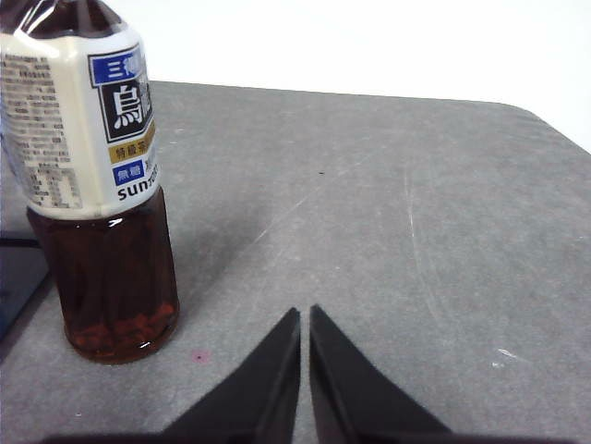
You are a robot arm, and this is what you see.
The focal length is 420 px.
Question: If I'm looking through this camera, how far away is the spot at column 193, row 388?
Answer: Estimated at 22.7 cm.

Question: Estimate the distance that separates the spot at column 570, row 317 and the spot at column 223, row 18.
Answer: My estimate is 57.4 cm.

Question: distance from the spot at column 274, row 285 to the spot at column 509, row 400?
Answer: I get 16.0 cm.

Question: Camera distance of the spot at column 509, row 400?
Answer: Close to 23.7 cm.

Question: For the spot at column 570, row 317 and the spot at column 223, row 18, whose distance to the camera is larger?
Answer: It would be the spot at column 223, row 18.

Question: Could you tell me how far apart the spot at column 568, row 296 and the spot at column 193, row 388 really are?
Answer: Estimated: 27.6 cm.

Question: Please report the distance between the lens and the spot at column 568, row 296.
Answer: I'd estimate 31.5 cm.

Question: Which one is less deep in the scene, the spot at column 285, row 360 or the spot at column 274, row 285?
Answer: the spot at column 285, row 360

